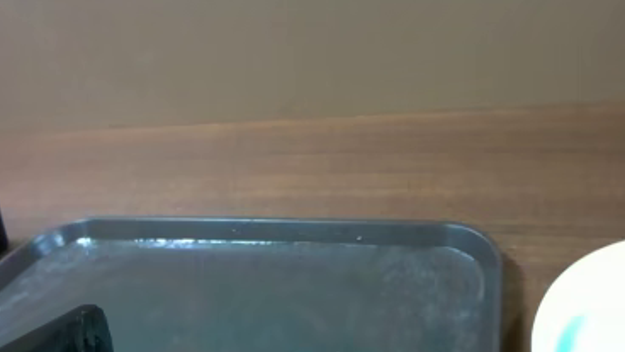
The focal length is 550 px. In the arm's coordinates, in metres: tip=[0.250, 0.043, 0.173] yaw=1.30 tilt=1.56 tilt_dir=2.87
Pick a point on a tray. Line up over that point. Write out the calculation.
Tray: pixel (303, 329)
Spot straight below the gripper: below the picture
Offset right in the picture ≈ -0.075 m
Offset up in the picture ≈ 0.191 m
Picture right, in the arm's axes = (cos(yaw), sin(yaw)) = (cos(1.30), sin(1.30)) = (0.267, 0.964)
Picture up, in the arm's axes = (-sin(yaw), cos(yaw)) = (-0.964, 0.267)
Move = offset right · picture right + offset up · picture up = -0.075 · (0.267, 0.964) + 0.191 · (-0.964, 0.267) = (-0.204, -0.021) m
Target = tip + move = (0.250, 0.043) + (-0.204, -0.021) = (0.046, 0.022) m
Length of the move = √((-0.204)² + (-0.021)²) = 0.205 m
Lined up before the move (within 0.02 m)? 0.205 ≥ 0.02, so no
